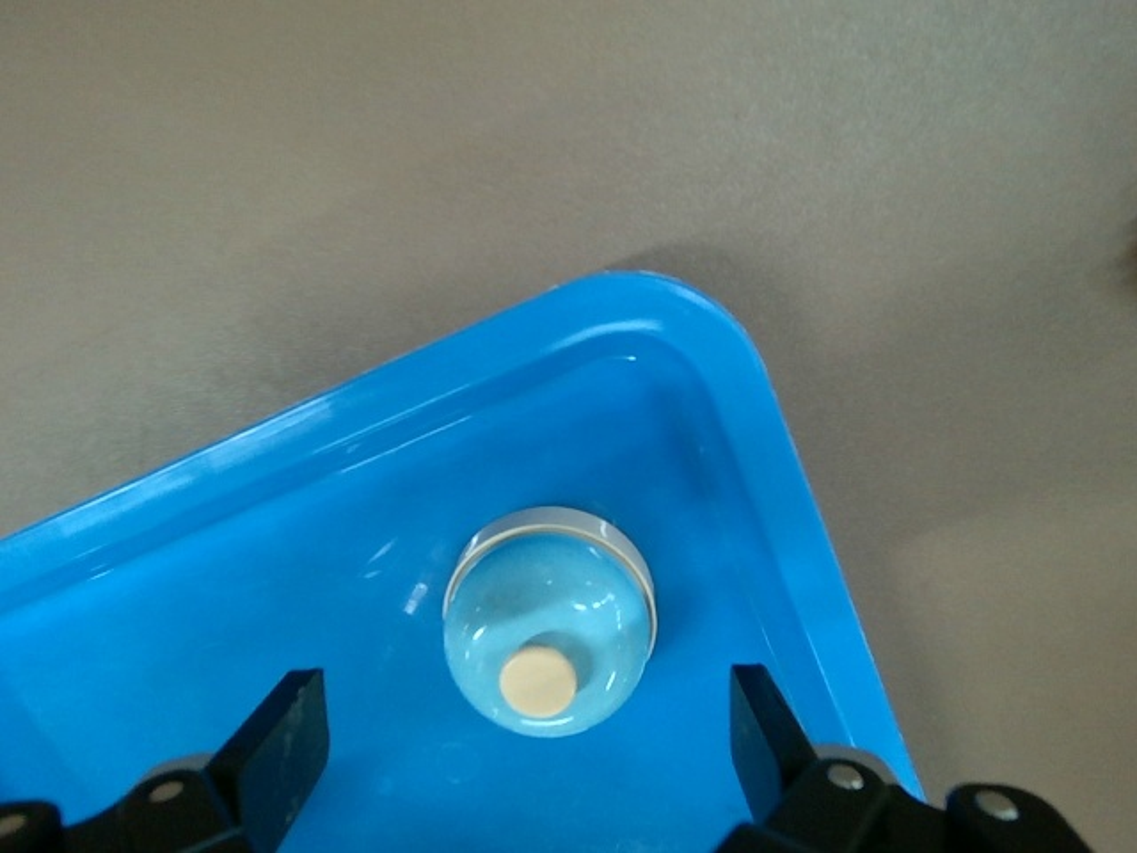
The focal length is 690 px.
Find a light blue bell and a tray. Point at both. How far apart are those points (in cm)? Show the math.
Light blue bell: at (548, 629), depth ~ 17.8 cm
Tray: at (711, 340), depth ~ 16.5 cm
Offset in the image plane ~ 8.3 cm
Depth offset = 17.8 - 16.5 = 1.3 cm
Straight-line distance = sqrt(offset in the image plane**2 + depth offset**2) = sqrt(8.3**2 + 1.3**2) = 8.4 cm
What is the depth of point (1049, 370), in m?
0.194
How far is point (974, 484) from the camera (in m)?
0.204
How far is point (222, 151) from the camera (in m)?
0.190
